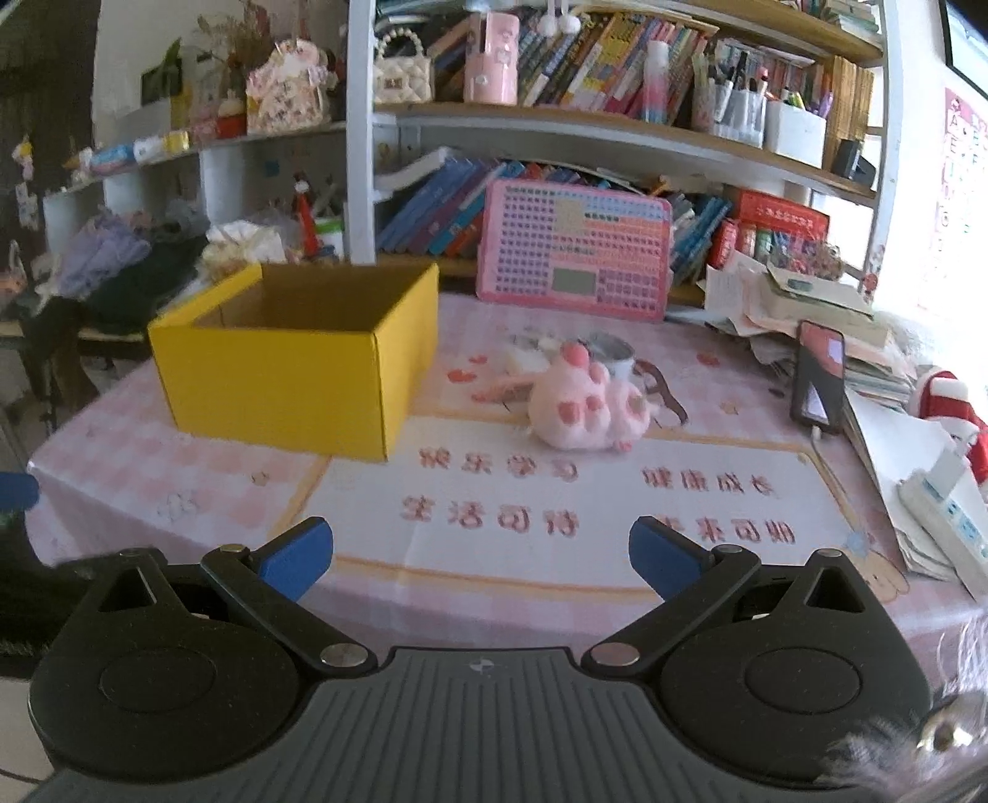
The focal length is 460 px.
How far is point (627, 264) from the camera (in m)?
0.719
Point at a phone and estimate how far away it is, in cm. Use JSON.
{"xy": [818, 388], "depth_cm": 46.7}
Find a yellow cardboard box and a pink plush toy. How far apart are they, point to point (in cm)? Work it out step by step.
Yellow cardboard box: at (303, 358), depth ~ 34.8 cm
Pink plush toy: at (578, 408), depth ~ 37.6 cm
Offset across the image ~ 22.5 cm
Depth offset = 37.6 - 34.8 = 2.8 cm
Total distance = sqrt(offset across the image**2 + depth offset**2) = sqrt(22.5**2 + 2.8**2) = 22.7 cm
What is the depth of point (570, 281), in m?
0.736
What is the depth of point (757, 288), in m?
0.637
